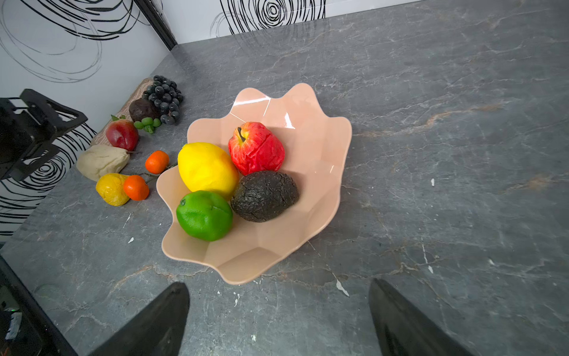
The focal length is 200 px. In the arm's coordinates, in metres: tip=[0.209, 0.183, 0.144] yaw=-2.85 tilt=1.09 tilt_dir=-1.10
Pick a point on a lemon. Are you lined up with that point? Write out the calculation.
Lemon: pixel (109, 184)
Going straight down, the gripper lands at: (321, 305)
Gap right in the picture ≈ -0.335 m
Gap up in the picture ≈ 0.176 m
Picture right, in the arm's axes = (cos(yaw), sin(yaw)) = (cos(-2.85), sin(-2.85)) = (-0.958, -0.287)
Picture up, in the arm's axes = (-sin(yaw), cos(yaw)) = (0.287, -0.958)
Move = gap right × picture right + gap up × picture up = -0.335 × (-0.958, -0.287) + 0.176 × (0.287, -0.958) = (0.371, -0.072) m
Goal = tip + move = (0.209, 0.183) + (0.371, -0.072) = (0.580, 0.111) m
Length of the move = √(0.371² + (-0.072)²) = 0.378 m
Lined up (within 0.02 m)? 0.378 ≥ 0.02, so no
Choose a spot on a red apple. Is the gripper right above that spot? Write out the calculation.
Red apple: pixel (255, 147)
Going straight down, the gripper lands at: (321, 305)
Gap right in the picture ≈ -0.047 m
Gap up in the picture ≈ 0.152 m
Picture right, in the arm's axes = (cos(yaw), sin(yaw)) = (cos(-2.85), sin(-2.85)) = (-0.958, -0.287)
Picture up, in the arm's axes = (-sin(yaw), cos(yaw)) = (0.287, -0.958)
Move = gap right × picture right + gap up × picture up = -0.047 × (-0.958, -0.287) + 0.152 × (0.287, -0.958) = (0.089, -0.132) m
Goal = tip + move = (0.209, 0.183) + (0.089, -0.132) = (0.298, 0.051) m
Length of the move = √(0.089² + (-0.132)²) = 0.159 m
Lined up (within 0.02 m)? 0.159 ≥ 0.02, so no
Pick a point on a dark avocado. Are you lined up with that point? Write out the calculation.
Dark avocado: pixel (267, 190)
Going straight down, the gripper lands at: (321, 305)
Gap right in the picture ≈ -0.036 m
Gap up in the picture ≈ 0.100 m
Picture right, in the arm's axes = (cos(yaw), sin(yaw)) = (cos(-2.85), sin(-2.85)) = (-0.958, -0.287)
Picture up, in the arm's axes = (-sin(yaw), cos(yaw)) = (0.287, -0.958)
Move = gap right × picture right + gap up × picture up = -0.036 × (-0.958, -0.287) + 0.100 × (0.287, -0.958) = (0.063, -0.085) m
Goal = tip + move = (0.209, 0.183) + (0.063, -0.085) = (0.272, 0.098) m
Length of the move = √(0.063² + (-0.085)²) = 0.106 m
Lined up (within 0.02 m)? 0.106 ≥ 0.02, so no
